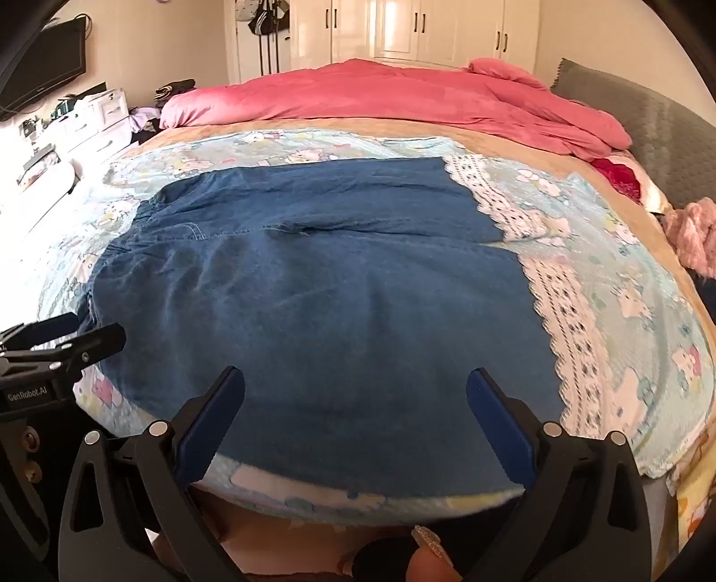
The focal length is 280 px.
What's the depth to the spot at <481, 283>, in inches?
Answer:
8.1
Who's farther from the camera here, the spot at <523, 205> or the spot at <307, 67>?
Answer:
spot at <307, 67>
Which is farther away in this picture, the spot at <295, 436> or the spot at <227, 335>?
Answer:
spot at <227, 335>
I want to know how far the spot at <293, 305> is from the camera. [inches]
Answer:
7.4
How far is the spot at <436, 464> from me, looking through this camera, in inches?
Answer:
5.2
Distance between the spot at <307, 67> and the spot at <436, 464> please
[inches]
Answer:
117.0
For the log: distance between the spot at <293, 305> and the spot at <227, 335>, in inches?
Answer:
2.0
